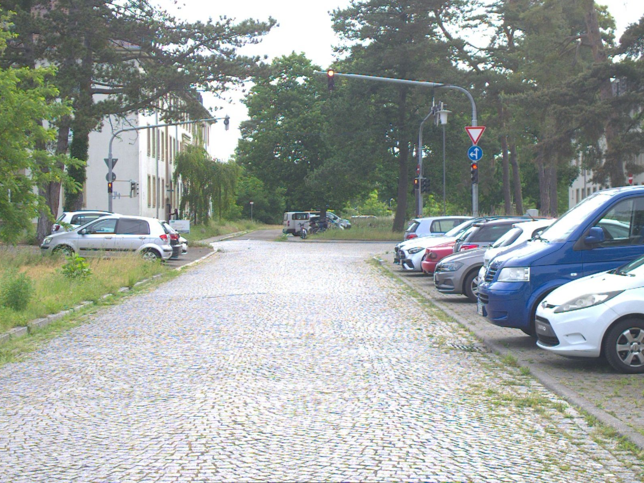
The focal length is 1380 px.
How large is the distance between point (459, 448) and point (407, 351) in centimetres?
700

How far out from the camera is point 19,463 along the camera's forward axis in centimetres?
870

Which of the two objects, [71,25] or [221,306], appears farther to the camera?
[71,25]

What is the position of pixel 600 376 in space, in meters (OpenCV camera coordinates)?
(2.83, 1.36, 14.05)

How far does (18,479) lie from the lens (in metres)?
7.96

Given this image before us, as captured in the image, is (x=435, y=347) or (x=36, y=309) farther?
(x=36, y=309)

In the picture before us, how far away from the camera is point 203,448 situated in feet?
29.7

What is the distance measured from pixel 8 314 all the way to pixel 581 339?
8.22m

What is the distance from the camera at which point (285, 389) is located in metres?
12.5

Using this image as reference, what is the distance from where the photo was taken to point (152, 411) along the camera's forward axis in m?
10.9

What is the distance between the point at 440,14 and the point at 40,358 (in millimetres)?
64598

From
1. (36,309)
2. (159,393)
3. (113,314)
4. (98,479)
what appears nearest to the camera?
(98,479)

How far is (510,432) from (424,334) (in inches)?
321

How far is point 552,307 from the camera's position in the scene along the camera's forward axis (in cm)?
1498

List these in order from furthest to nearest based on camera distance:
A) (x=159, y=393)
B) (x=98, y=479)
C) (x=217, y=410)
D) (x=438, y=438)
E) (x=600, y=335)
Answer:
(x=600, y=335)
(x=159, y=393)
(x=217, y=410)
(x=438, y=438)
(x=98, y=479)

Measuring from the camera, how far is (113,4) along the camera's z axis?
63.1m

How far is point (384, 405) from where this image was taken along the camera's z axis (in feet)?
37.3

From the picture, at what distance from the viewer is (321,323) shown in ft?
63.7

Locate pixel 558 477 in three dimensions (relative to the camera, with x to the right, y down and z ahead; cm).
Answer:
(145, 144, 849)

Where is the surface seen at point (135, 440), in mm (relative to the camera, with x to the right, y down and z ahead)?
(-1276, 1352, 9408)

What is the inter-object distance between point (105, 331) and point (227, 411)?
8122 mm

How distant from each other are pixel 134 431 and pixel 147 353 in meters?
5.80

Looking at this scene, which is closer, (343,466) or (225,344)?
(343,466)
